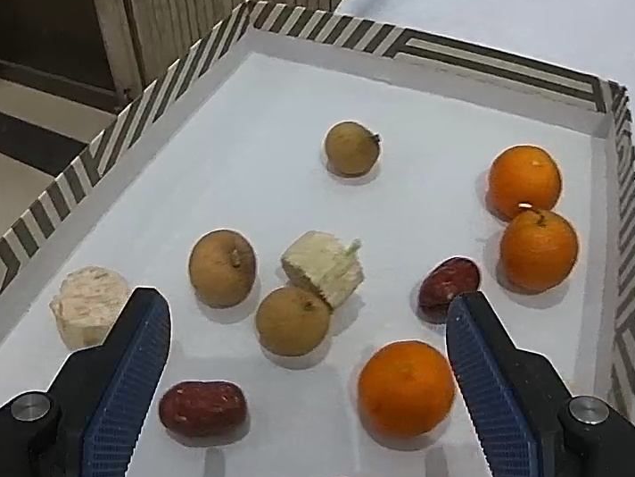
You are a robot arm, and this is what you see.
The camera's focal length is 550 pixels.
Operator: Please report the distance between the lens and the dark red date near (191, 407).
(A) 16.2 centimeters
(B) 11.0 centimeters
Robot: A
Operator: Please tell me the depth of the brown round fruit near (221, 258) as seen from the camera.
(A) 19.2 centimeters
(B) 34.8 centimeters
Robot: A
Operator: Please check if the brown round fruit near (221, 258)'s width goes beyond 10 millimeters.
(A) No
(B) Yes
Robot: B
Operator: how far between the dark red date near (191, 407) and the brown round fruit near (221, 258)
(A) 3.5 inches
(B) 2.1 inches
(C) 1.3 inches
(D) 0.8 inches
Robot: B
